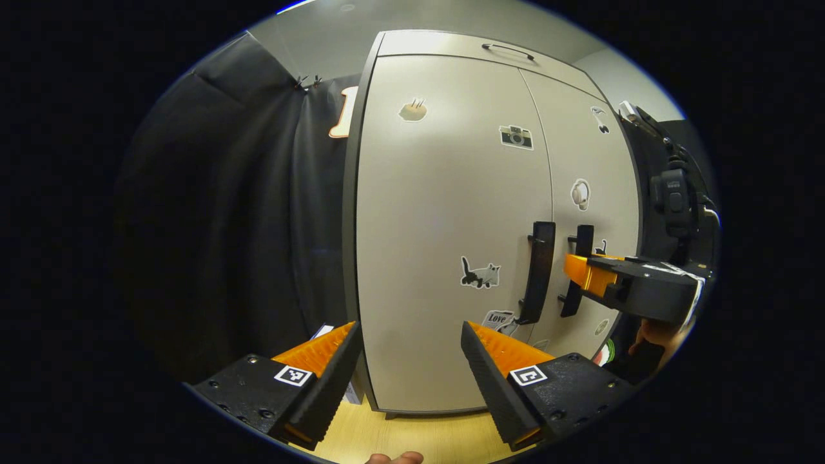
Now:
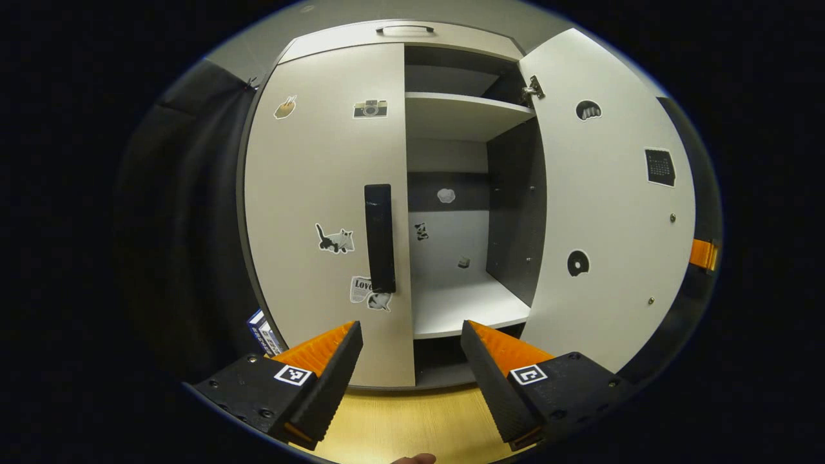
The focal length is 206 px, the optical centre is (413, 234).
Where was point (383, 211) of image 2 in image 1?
[547, 249]
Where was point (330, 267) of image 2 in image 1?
[467, 302]
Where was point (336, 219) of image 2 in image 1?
[485, 253]
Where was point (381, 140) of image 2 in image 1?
[533, 175]
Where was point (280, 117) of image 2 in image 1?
[408, 120]
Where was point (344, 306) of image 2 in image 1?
hidden
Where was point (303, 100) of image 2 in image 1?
[434, 106]
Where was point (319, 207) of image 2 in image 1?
[469, 237]
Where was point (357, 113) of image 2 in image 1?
[504, 139]
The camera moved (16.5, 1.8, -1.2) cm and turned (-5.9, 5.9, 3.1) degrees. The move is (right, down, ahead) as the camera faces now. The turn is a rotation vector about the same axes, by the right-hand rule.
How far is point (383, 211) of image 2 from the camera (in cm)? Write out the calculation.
Match in image 1: (547, 249)
Lens distortion: too large to triangulate
Depth ~ 22.6 cm
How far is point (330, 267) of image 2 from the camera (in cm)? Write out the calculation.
Match in image 1: (467, 302)
Lens distortion: too large to triangulate
Depth ~ 26.8 cm
